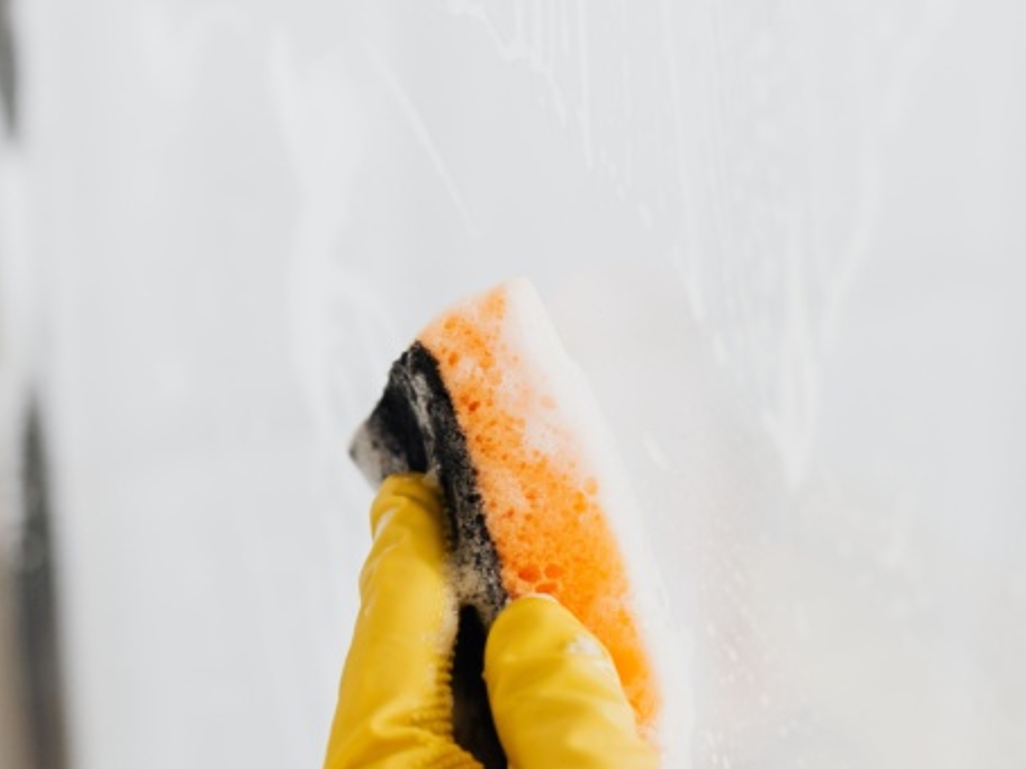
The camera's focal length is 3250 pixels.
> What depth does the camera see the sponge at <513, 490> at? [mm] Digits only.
718
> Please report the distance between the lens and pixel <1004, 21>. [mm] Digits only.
514
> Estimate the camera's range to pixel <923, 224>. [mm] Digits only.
540
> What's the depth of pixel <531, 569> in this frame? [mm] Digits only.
724
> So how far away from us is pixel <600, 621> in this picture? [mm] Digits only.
701
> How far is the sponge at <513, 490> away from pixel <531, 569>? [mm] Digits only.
19
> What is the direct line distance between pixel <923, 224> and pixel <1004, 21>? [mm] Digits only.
40
